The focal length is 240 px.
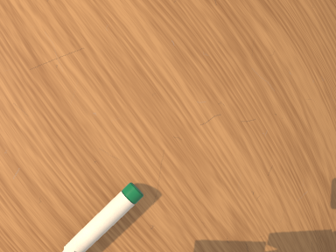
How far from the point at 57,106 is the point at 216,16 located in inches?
6.67

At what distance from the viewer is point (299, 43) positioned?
24.4cm

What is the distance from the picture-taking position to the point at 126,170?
19.4 cm

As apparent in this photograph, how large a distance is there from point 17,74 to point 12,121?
41mm

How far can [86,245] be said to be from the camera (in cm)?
16.9

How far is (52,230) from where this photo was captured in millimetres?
176

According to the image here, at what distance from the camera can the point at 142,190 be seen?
0.644 ft

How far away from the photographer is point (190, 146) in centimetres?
20.8

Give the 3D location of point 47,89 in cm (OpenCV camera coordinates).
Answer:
(-9.9, -3.3, 18.1)

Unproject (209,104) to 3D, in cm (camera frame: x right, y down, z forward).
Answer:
(3.7, -2.0, 21.3)

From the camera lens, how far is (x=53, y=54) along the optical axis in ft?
0.60

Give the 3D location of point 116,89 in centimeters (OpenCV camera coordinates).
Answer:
(-4.2, -3.1, 19.5)

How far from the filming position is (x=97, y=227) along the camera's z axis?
0.17 metres

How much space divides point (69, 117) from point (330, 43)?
324 millimetres

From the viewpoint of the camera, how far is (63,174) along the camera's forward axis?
182 millimetres
